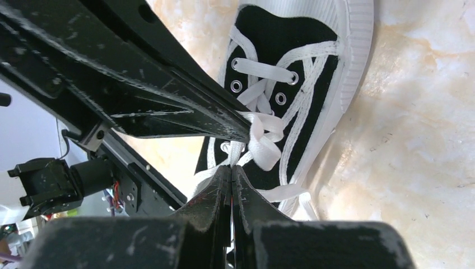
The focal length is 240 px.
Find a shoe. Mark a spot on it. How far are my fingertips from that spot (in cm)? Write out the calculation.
Where the fingertips would meet: pixel (231, 169), depth ≈ 14.9 cm
Shoe: pixel (290, 74), depth ≈ 15.4 cm
Forward = object depth − fingertip depth = 15.4 − 14.9 = 0.5 cm
Right of the fingertips ≈ 3.8 cm
Down from the fingertips ≈ -6.0 cm
Total distance = √(forward² + right² + down²) = √(0.5² + 3.8² + (-6.0)²) = 7.1 cm
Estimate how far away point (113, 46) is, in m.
0.10
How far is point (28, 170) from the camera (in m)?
0.36
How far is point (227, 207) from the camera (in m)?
0.10
